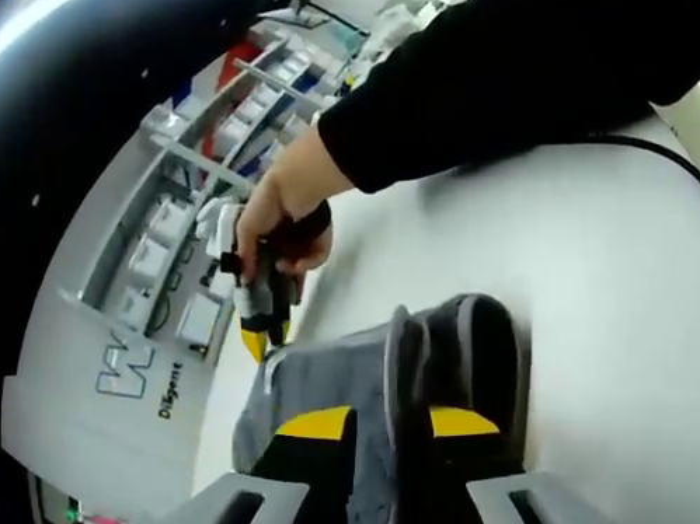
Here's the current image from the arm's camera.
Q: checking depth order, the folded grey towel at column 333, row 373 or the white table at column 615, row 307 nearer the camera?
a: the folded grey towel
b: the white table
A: b
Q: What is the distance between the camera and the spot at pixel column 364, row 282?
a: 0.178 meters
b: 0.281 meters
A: b
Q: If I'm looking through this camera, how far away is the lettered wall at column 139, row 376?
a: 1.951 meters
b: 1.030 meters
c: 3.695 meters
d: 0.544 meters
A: a
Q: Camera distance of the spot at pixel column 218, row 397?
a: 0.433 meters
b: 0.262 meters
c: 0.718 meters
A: c
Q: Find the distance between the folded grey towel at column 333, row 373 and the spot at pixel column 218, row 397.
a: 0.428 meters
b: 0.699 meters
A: b
